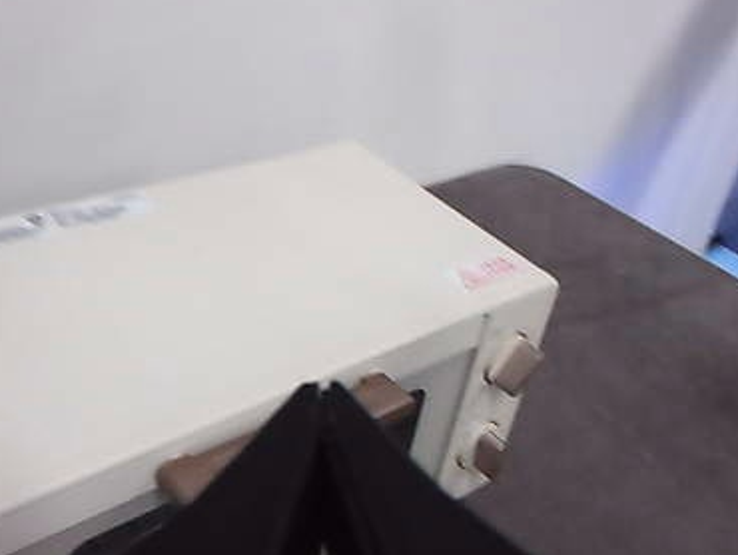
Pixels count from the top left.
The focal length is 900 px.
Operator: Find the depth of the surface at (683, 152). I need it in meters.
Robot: roughly 1.500 meters
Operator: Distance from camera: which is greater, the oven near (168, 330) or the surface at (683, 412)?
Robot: the surface at (683, 412)
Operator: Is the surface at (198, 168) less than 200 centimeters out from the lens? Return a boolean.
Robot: true
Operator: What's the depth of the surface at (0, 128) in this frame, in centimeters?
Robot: roughly 69.0 centimeters
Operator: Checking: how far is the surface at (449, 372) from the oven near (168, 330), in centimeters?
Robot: roughly 17.2 centimeters
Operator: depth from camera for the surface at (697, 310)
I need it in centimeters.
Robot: roughly 95.2 centimeters
